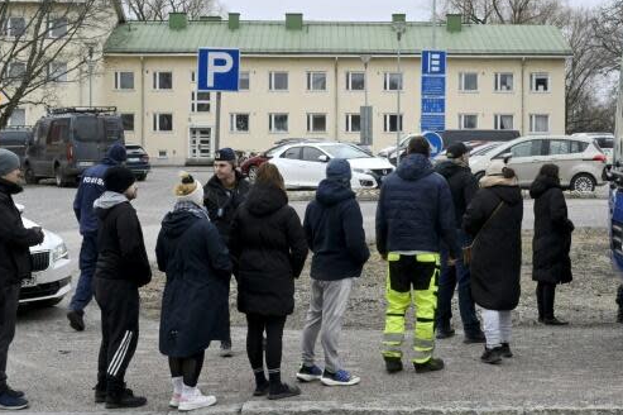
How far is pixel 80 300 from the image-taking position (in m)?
10.5

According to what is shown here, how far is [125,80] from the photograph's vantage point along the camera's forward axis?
68.0 metres

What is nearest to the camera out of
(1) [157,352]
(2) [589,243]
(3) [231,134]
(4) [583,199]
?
(1) [157,352]

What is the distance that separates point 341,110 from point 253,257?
6037cm

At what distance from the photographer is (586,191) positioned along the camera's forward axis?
2748 cm

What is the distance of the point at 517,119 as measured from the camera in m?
66.4

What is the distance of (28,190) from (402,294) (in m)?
26.7

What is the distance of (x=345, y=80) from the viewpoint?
6733 cm

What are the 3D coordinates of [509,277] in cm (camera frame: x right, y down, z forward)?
(171, 60, 855)

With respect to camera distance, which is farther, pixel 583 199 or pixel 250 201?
pixel 583 199

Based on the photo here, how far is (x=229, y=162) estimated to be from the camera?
8919mm

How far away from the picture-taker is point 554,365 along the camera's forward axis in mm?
8607

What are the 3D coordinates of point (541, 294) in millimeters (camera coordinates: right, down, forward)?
(2484, 937, 10705)

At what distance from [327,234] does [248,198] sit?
0.77 m

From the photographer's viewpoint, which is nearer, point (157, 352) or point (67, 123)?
point (157, 352)

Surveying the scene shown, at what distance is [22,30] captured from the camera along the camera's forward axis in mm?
44554

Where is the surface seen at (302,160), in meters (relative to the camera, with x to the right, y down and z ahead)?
(-0.26, -1.42, 29.92)

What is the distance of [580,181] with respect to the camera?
2766 cm

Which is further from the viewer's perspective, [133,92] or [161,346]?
[133,92]

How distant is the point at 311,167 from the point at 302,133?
37.6 metres

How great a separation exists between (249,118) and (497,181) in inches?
2324

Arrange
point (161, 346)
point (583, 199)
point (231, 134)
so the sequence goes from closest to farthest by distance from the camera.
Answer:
point (161, 346), point (583, 199), point (231, 134)

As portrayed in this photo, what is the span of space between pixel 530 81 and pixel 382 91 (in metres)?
10.0
